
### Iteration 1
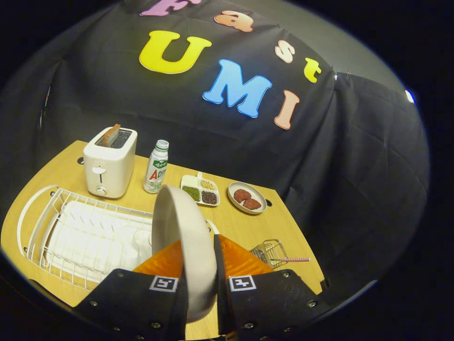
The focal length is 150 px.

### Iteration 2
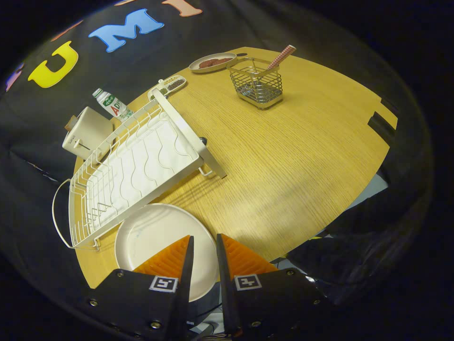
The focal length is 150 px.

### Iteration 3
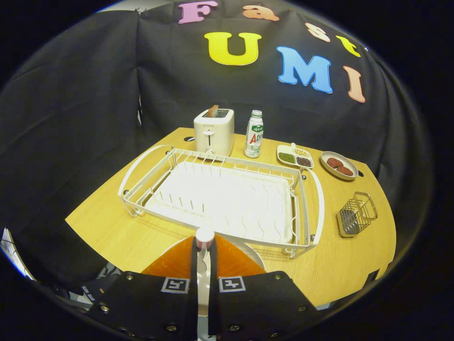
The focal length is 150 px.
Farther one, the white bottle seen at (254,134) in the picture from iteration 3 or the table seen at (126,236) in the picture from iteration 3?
the white bottle

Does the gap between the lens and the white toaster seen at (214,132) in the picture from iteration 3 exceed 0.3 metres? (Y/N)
Y

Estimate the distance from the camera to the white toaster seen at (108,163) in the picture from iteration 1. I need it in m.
0.287 metres

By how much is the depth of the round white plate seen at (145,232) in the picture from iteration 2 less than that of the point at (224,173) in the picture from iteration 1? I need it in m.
0.783 metres

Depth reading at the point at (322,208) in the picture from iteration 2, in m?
0.160 metres

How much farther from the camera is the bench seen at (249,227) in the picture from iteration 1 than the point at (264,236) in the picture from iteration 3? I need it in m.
0.208 metres

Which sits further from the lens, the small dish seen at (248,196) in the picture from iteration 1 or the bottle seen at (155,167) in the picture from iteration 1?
the small dish

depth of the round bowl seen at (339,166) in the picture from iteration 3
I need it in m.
0.510 metres

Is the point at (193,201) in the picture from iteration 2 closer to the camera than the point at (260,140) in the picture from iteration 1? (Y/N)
Y

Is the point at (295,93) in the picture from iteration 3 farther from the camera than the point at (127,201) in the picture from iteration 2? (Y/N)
Y

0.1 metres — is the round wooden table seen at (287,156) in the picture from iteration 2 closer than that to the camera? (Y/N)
N

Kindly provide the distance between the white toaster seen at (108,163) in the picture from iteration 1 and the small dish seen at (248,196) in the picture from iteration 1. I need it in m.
0.522 metres

